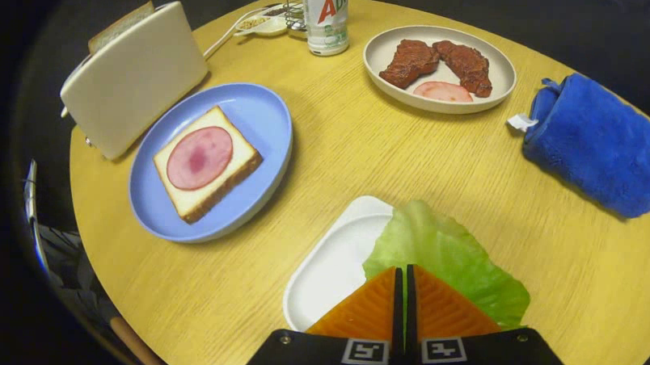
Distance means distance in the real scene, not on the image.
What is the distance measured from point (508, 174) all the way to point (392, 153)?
0.393 ft

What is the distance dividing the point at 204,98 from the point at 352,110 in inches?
7.72

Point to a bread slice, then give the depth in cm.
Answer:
(208, 165), 23.9 cm

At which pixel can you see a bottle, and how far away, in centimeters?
(324, 2), 26.3 centimeters

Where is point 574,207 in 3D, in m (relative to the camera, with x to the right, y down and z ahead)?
(0.243, 0.039, 0.170)

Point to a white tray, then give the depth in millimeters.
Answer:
(329, 269), 189 millimeters

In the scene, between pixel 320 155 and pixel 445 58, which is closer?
pixel 320 155

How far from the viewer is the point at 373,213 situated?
199 millimetres

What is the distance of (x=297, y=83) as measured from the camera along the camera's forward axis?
0.319 metres

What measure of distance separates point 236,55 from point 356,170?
34.2cm

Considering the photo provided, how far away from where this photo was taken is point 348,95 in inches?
11.62

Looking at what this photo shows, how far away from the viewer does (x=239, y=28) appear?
1.403ft

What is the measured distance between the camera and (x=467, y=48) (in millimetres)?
283

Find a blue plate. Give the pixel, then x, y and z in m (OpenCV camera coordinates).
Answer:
[260, 115], at (-0.076, -0.082, 0.281)

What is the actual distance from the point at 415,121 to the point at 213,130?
22.2 cm

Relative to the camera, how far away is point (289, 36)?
40.5cm

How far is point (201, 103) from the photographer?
0.978ft

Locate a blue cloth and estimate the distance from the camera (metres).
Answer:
(597, 142), 0.142 metres

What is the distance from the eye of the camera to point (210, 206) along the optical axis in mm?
229

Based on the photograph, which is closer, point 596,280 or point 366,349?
point 366,349

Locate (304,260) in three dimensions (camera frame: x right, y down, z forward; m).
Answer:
(-0.019, 0.068, 0.194)

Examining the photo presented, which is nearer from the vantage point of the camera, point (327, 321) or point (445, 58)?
point (327, 321)

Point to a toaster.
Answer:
(134, 79)
